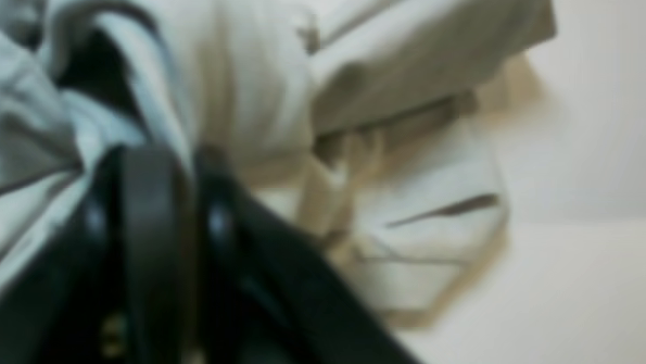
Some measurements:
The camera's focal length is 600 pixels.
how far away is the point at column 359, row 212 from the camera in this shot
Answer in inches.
7.9
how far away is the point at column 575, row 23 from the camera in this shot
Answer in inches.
9.9
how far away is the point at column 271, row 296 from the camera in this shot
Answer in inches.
3.2
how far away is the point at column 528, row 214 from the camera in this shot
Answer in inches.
9.5
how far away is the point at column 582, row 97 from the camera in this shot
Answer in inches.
9.9
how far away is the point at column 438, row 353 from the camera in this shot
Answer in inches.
8.9
